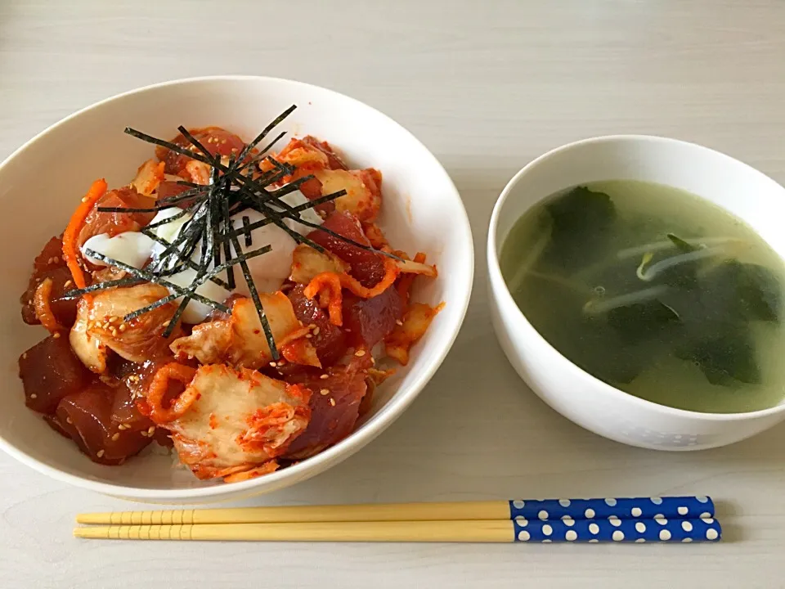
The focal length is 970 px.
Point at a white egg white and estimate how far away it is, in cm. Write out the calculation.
Location: (258, 266)
Endpoints: (88, 258), (320, 223)
Span in pixels = sqrt((320 - 88)**2 + (258 - 223)**2) = 235 px
Physical span ~ 8.3 cm
Distance = focal length * physical span / span in pixels = 970 * 8.3 / 235 = 34.3 cm
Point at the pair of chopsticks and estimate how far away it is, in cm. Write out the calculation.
Location: (427, 521)
Endpoints: (74, 531), (716, 521)
Span in pixels = sqrt((716 - 74)**2 + (531 - 521)**2) = 642 px
Physical span ~ 21.6 cm
Distance = focal length * physical span / span in pixels = 970 * 21.6 / 642 = 32.6 cm
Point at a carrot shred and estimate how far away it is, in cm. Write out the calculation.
Location: (77, 229)
Endpoints: (74, 283), (96, 180)
Span in pixels = sqrt((96 - 74)**2 + (283 - 180)**2) = 105 px
Physical span ~ 3.8 cm
Distance = focal length * physical span / span in pixels = 970 * 3.8 / 105 = 35.1 cm
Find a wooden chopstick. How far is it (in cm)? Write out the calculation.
Location: (417, 532)
Endpoints: (74, 532), (716, 528)
Span in pixels = sqrt((716 - 74)**2 + (532 - 528)**2) = 642 px
Physical span ~ 21.5 cm
Distance = focal length * physical span / span in pixels = 970 * 21.5 / 642 = 32.5 cm
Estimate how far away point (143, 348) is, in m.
0.328
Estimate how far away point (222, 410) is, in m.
0.311
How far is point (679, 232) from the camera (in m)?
0.368
